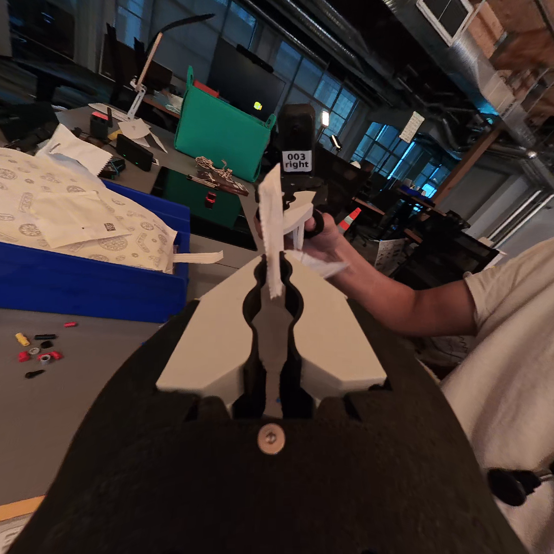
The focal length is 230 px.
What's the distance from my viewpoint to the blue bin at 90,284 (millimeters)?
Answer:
264
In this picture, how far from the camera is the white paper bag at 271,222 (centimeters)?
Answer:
13.8
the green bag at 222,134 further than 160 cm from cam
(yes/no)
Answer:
No.
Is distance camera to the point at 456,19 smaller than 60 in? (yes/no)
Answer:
No.
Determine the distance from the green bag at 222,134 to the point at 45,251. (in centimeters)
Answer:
104.1
